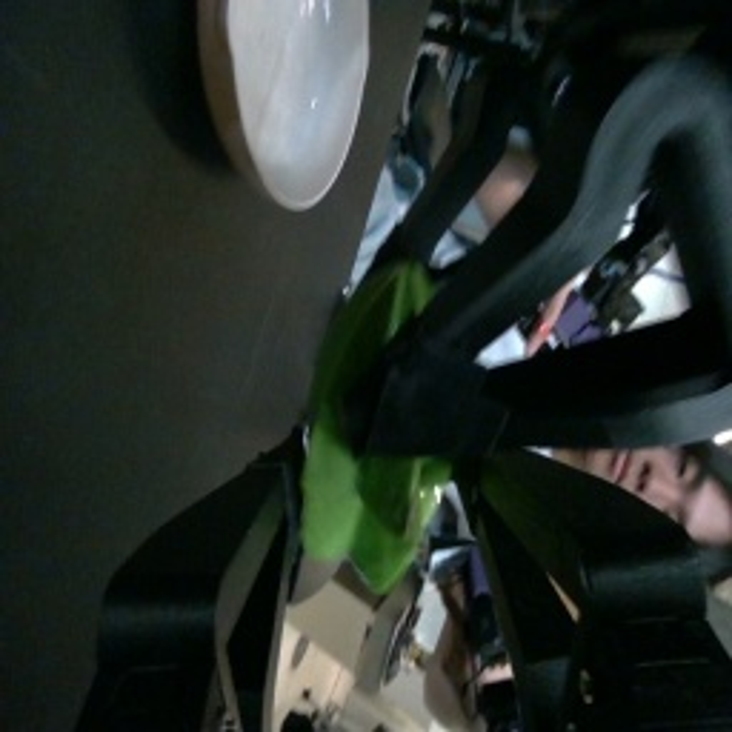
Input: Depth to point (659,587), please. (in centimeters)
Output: approximately 7.1 cm
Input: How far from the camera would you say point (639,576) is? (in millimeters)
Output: approximately 71 mm
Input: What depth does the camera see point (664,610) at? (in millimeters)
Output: approximately 72 mm
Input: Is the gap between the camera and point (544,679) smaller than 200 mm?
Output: yes
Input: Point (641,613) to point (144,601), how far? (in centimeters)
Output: approximately 8.0 cm
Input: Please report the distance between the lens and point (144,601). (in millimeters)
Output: approximately 70 mm
